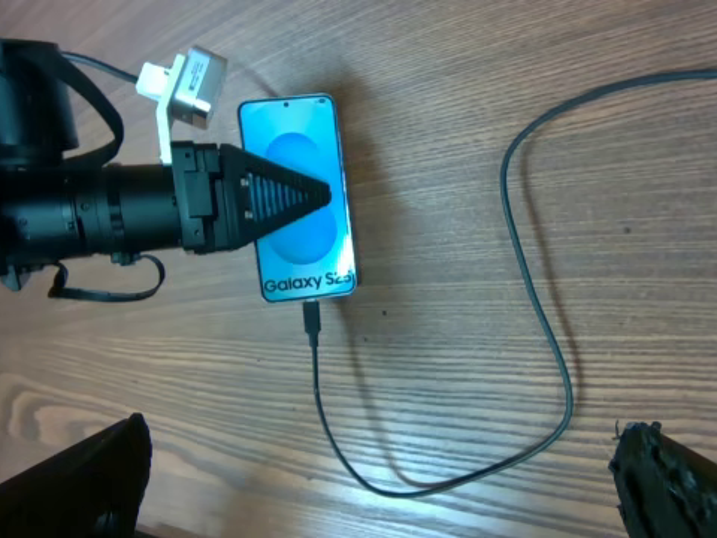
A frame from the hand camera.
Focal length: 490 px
According to the wrist camera, the phone sits relative to the claw's center line at 0.8 in up.
The phone lies ahead of the gripper tips, along the gripper axis, by 11.0 in.
The arm's lateral step to align the jaws with the phone is 2.7 in left.
